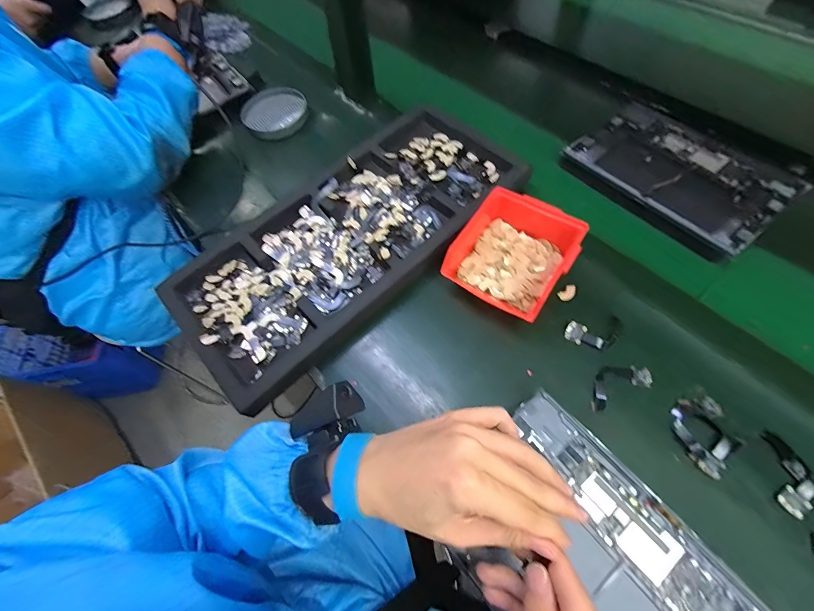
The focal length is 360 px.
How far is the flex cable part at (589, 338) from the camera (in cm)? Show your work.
Edges: (563, 334), (622, 328)
True span ≈ 6.8 cm
Span in pixels = √((622 − 563)² + (334 − 328)²) = 59 px
Depth = focal length × true span ÷ span in pixels = 360 × 6.8 ÷ 59 = 41.5 cm
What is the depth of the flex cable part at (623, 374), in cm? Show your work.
Edges: (591, 405), (652, 376)
True span ≈ 7.4 cm
Span in pixels = √((652 − 591)² + (405 − 376)²) = 68 px
Depth = focal length × true span ÷ span in pixels = 360 × 7.4 ÷ 68 = 39.2 cm
